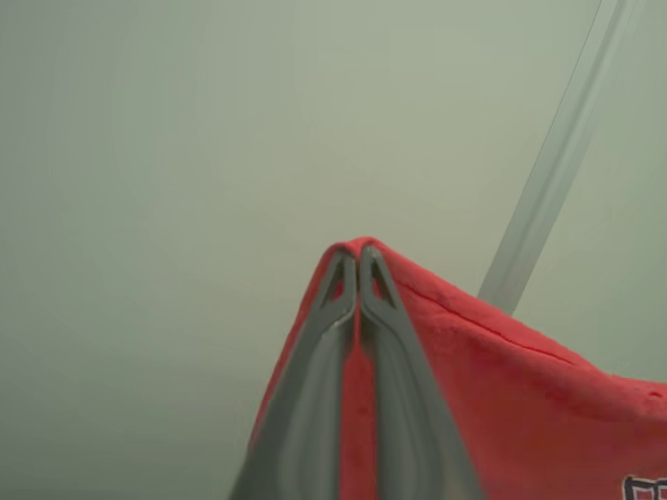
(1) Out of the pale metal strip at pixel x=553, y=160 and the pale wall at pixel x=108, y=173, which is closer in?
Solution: The pale wall.
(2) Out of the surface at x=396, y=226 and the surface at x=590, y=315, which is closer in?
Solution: The surface at x=396, y=226.
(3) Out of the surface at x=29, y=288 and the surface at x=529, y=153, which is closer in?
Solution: The surface at x=29, y=288.
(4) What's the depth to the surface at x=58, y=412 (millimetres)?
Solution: 465mm.
